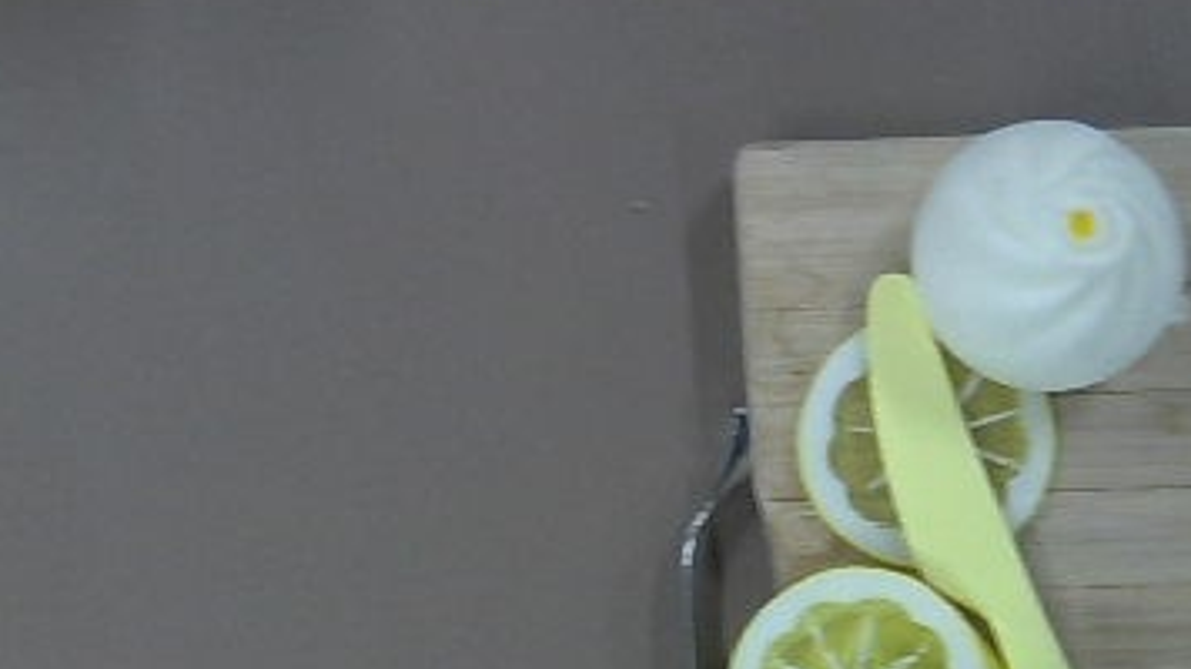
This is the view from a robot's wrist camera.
<question>Let's figure out how wide the bun is. A rough figure will do.</question>
<answer>6 cm</answer>
<question>Depth estimate for the bun, please. A rough figure will do.</question>
<answer>31 cm</answer>
